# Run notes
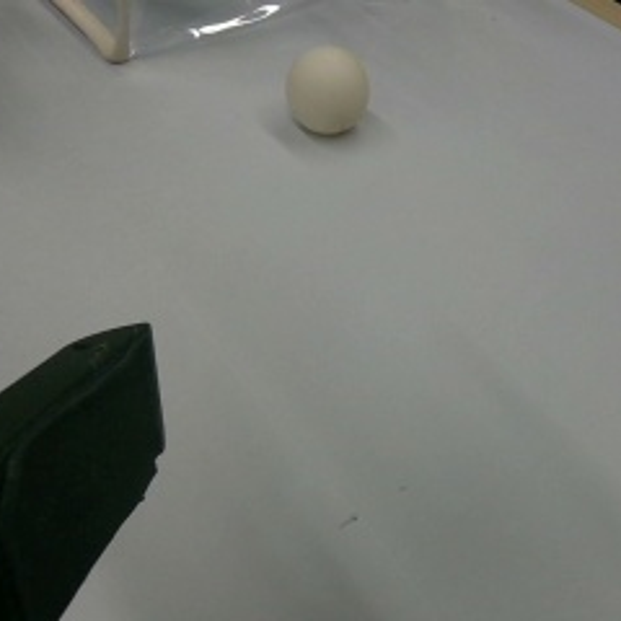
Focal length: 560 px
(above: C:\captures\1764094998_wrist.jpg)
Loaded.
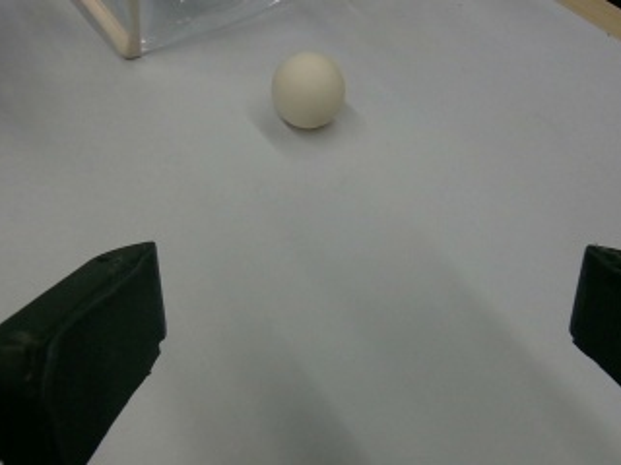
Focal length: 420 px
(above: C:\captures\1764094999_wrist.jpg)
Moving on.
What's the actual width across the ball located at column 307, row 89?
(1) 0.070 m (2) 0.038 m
(2) 0.038 m
